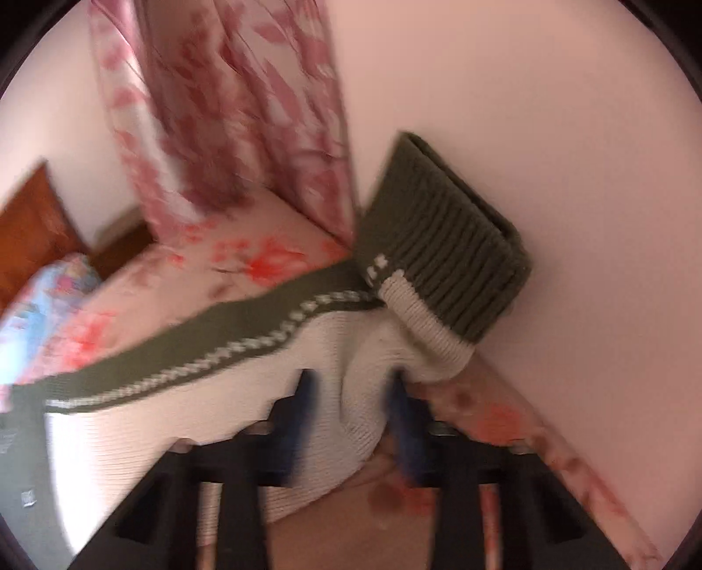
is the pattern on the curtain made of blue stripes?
no, it's reddish-pink leaves

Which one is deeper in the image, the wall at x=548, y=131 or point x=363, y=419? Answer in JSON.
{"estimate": "point x=363, y=419"}

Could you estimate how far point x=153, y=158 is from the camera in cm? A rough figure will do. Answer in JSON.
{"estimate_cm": 18}

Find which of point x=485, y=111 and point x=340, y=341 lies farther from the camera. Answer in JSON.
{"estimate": "point x=340, y=341"}

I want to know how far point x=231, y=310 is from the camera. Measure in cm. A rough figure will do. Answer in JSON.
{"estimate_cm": 17}

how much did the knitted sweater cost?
can't tell from the photo

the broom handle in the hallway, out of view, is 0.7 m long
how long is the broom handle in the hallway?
the broom handle is 0.7 m long.

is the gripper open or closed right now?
it's open

